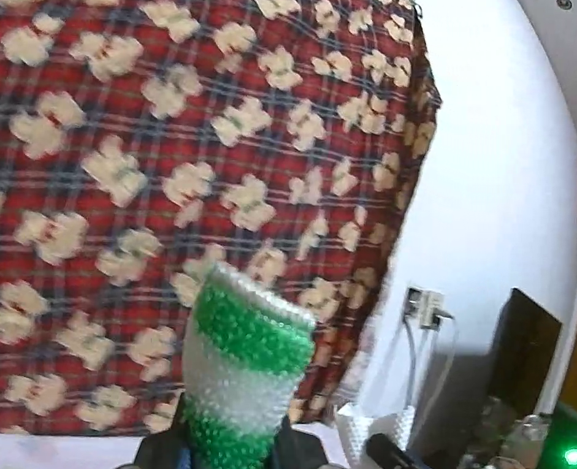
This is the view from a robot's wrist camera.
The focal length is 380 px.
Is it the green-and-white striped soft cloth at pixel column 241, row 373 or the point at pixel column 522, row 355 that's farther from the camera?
the point at pixel column 522, row 355
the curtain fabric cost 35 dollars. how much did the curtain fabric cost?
35 dollars
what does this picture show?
a bumpy green and white striped item sticks up near the gripper, in front of a red plaid fabric and a pale wall.
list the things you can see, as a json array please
["green and white striped item", "red plaid fabric with cream print", "pale wall", "wall socket", "cables", "dark panel", "gripper"]
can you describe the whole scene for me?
it's an indoor view with a large dark red plaid fabric, printed with cream shapes, hanging behind a bumpy green and white striped item. to the right is a pale wall with a socket and some cables, plus a dark panel. parts of the dark gripper show along the bottom.
